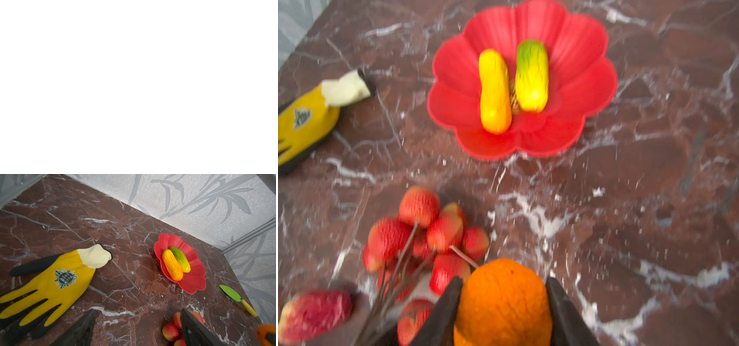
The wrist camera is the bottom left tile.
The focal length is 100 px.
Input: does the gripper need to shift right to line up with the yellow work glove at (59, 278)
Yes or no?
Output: No
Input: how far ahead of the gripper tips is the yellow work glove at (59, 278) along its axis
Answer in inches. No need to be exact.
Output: 4 in
